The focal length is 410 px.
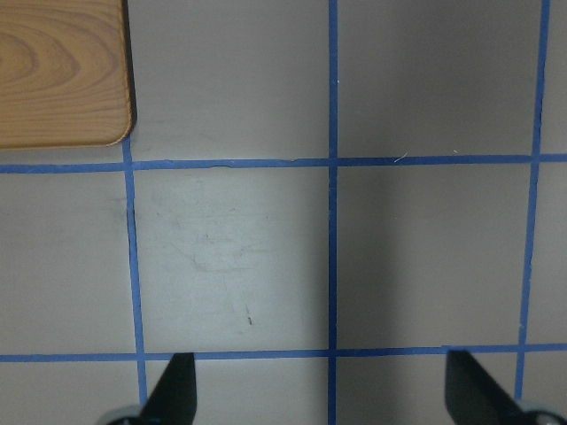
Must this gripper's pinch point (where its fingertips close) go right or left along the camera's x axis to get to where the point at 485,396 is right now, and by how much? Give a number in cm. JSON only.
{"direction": "right", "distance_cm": 4.4}

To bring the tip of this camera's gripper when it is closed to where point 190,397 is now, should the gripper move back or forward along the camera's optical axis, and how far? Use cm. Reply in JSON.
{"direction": "back", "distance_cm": 2.0}

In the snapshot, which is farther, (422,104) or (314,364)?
(314,364)

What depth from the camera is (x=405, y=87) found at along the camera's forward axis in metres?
0.473

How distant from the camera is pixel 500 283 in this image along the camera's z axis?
1.664 feet

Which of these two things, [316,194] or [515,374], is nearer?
[316,194]

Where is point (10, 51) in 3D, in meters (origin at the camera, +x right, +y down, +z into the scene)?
(-0.313, -0.181, 0.459)

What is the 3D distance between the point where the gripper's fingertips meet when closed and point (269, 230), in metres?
0.337

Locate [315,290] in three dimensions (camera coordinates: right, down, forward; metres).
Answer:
(0.035, 0.098, 0.505)

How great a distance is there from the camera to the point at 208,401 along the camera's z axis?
52.4cm

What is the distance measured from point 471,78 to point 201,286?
0.403m

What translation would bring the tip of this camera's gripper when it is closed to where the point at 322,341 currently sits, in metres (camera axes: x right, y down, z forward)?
(0.033, 0.104, 0.354)

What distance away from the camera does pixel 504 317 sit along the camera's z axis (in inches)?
20.21

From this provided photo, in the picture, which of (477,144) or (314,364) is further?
(314,364)

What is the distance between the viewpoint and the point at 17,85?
1.523 ft

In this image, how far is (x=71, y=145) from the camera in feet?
1.551

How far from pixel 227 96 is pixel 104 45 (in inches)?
5.77

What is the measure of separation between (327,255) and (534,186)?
26.2 cm

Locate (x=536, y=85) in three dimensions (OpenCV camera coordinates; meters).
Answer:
(0.289, -0.147, 0.474)

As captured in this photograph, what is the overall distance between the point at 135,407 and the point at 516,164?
56.2 cm

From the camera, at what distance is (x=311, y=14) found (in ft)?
1.512

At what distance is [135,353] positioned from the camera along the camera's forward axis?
0.514m

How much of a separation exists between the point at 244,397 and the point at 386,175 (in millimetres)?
331

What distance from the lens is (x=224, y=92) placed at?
47.1 centimetres

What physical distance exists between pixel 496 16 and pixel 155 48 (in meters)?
0.389
